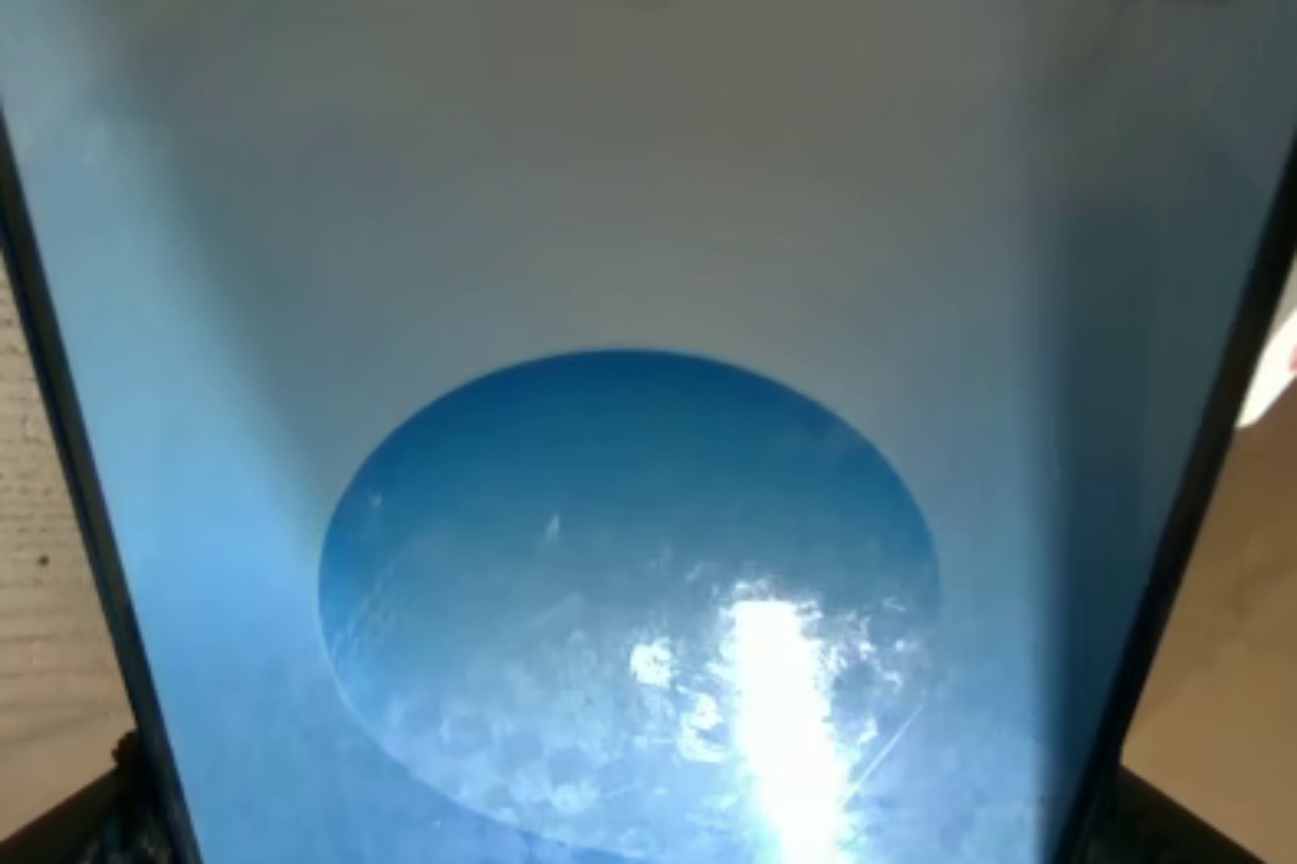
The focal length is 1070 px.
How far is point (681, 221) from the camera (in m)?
0.067
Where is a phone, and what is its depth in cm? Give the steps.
Pixel: (648, 215)
Endpoints: (60, 440), (1226, 440)
Size in pixels = 1226 − 60 = 1166 px
Actual size ≈ 8.0 cm
Distance = focal length × actual size ÷ size in pixels = 1070 × 8.0 ÷ 1166 = 7.3 cm
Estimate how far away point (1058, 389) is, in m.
0.071
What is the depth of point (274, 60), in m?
0.063
